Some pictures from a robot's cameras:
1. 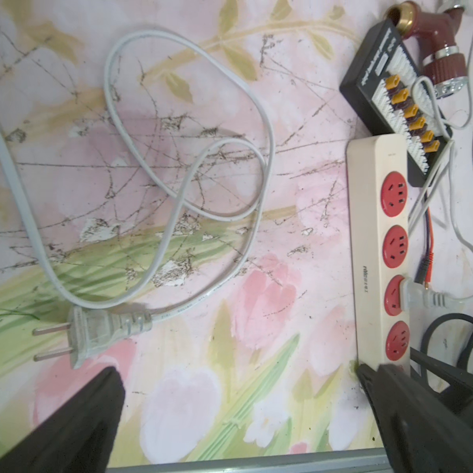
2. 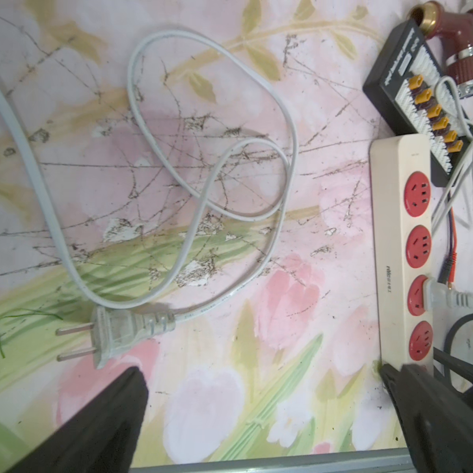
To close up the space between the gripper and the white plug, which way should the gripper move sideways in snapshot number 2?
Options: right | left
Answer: left
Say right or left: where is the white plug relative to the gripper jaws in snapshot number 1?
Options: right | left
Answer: left
